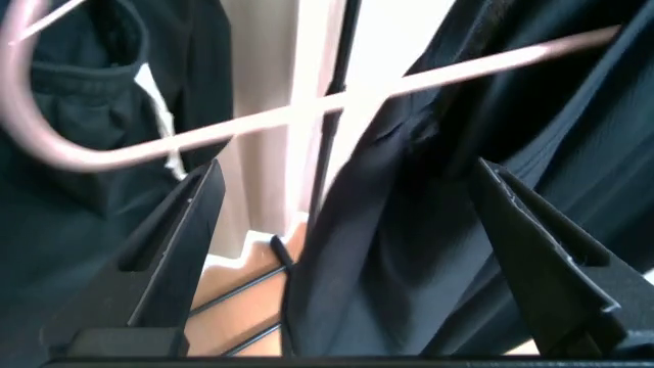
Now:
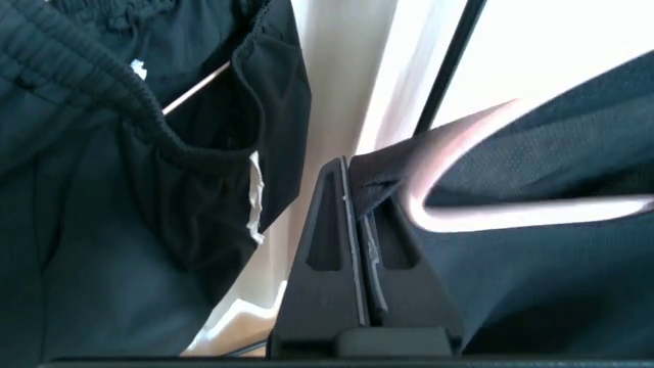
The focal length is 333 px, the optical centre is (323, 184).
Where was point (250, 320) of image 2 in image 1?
[223, 271]
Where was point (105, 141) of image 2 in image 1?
out of view
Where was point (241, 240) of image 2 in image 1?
[166, 181]
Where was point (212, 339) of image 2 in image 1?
hidden
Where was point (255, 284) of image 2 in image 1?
[220, 237]
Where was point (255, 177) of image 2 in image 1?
[159, 107]
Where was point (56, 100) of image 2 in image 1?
out of view
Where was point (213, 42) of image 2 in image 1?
out of view
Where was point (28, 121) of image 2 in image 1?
out of view
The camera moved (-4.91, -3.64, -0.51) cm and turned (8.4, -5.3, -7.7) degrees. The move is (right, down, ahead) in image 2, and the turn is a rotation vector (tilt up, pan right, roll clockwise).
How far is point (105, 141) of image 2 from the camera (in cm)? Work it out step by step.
Same point in image 1: out of view, so can't triangulate
Depth by eye ≈ 21.8 cm
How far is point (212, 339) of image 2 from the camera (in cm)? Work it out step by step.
Same point in image 1: hidden, so can't triangulate
Depth by eye ≈ 108.3 cm
